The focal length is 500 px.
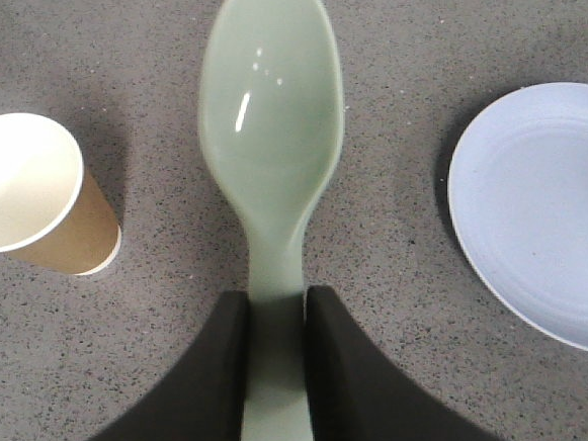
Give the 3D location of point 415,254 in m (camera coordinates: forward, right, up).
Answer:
(0.411, 0.098, -0.027)

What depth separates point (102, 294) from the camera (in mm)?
395

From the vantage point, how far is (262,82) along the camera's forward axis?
0.412ft

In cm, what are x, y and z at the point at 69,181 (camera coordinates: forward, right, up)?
(35.9, -16.2, 2.8)

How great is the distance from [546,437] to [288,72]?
1.168ft

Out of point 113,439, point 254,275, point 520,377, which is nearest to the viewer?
point 113,439

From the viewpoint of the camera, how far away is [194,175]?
1.411 feet

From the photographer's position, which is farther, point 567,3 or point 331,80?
point 567,3

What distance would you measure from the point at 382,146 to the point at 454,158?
0.064 metres

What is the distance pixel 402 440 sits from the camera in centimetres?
6.5

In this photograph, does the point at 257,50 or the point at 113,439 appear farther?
the point at 257,50

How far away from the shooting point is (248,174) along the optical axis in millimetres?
124

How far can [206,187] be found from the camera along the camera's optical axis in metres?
0.426

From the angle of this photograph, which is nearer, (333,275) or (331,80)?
(331,80)

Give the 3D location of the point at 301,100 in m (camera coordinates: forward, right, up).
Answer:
(0.125, 0.002, 0.030)

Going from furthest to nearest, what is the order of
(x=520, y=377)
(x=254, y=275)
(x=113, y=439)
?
(x=520, y=377) > (x=254, y=275) > (x=113, y=439)

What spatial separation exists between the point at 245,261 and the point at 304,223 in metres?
0.284

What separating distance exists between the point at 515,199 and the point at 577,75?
15.1 cm

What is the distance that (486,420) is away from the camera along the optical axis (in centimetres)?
37.2

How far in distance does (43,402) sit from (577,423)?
0.382m

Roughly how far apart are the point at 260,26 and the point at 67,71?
407 mm

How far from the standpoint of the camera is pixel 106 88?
45.8 cm

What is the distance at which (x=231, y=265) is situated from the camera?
15.91 inches
